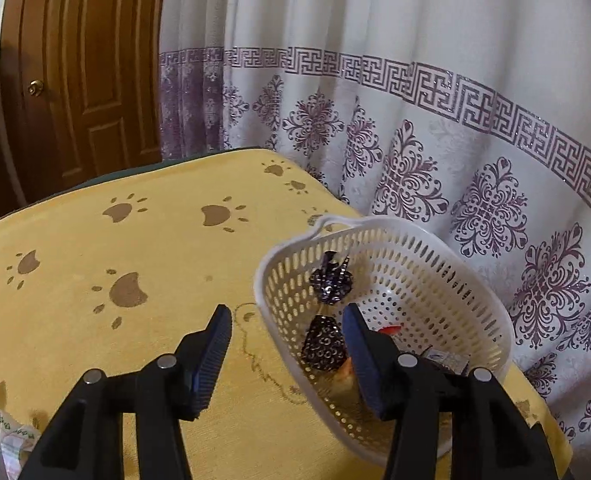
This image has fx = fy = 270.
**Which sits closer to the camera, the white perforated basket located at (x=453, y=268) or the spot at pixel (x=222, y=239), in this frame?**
The white perforated basket located at (x=453, y=268)

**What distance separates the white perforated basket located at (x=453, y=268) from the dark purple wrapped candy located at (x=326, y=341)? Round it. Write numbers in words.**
Five inches

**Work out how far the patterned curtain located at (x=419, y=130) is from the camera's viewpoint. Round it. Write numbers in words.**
Ten inches

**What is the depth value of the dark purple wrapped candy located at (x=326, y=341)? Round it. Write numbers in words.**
Seven inches

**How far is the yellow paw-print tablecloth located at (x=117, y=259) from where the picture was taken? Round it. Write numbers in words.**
Nine inches

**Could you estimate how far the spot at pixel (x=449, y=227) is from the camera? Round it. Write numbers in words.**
Twelve inches

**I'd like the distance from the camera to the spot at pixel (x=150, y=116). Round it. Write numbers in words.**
Thirty-nine inches

